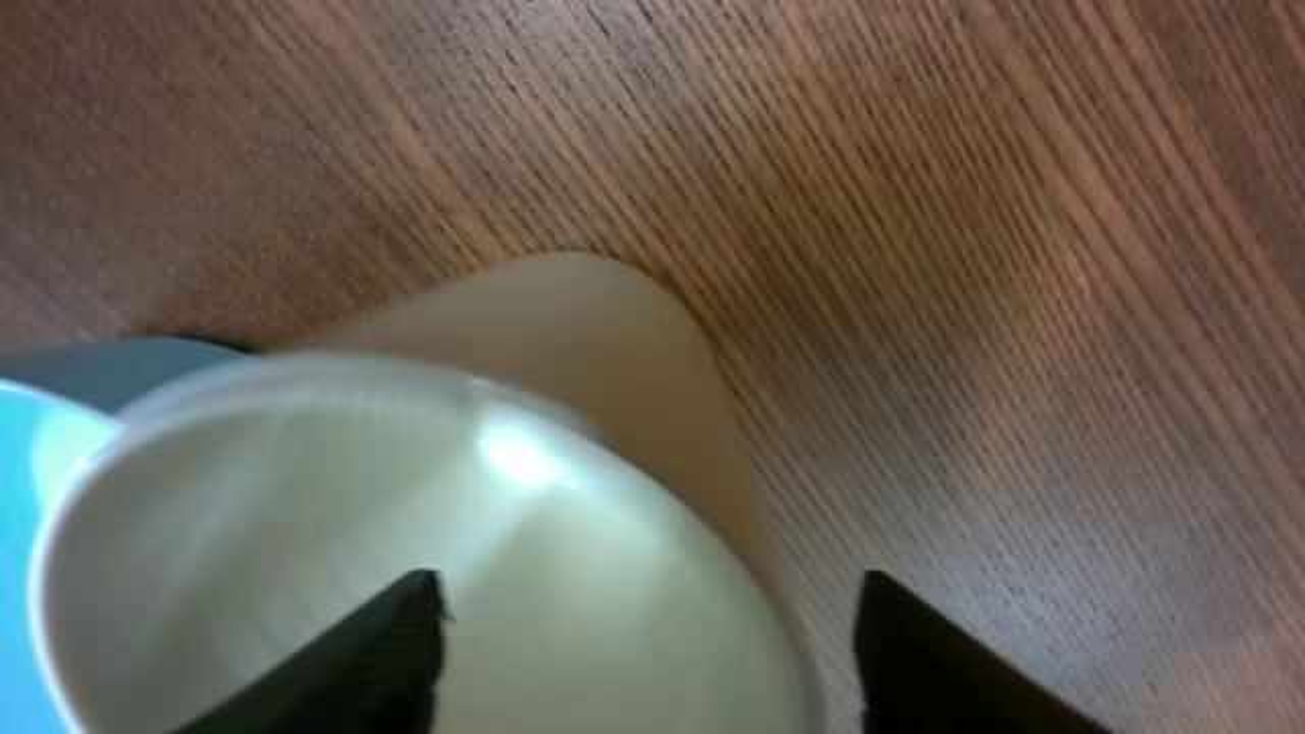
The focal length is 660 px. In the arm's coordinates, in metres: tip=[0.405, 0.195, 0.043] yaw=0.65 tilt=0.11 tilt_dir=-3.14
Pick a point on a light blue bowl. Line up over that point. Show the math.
Light blue bowl: at (56, 431)
Spot straight below the gripper: (671, 431)
Gap right in the image ≈ -0.140 m
Gap up in the image ≈ -0.004 m
Image right, in the arm's axes = (cos(yaw), sin(yaw)) = (cos(0.65), sin(0.65)) = (0.796, 0.605)
Image up, in the arm's axes = (-sin(yaw), cos(yaw)) = (-0.605, 0.796)
Move = gap right * image right + gap up * image up = -0.140 * (0.796, 0.605) + (-0.004) * (-0.605, 0.796) = (-0.109, -0.088) m
New position = tip + move = (0.405, 0.195) + (-0.109, -0.088) = (0.296, 0.107) m
Length of the move = sqrt((-0.109)^2 + (-0.088)^2) = 0.140 m
Already lined up (within 0.02 m)? 0.140 >= 0.02, so no
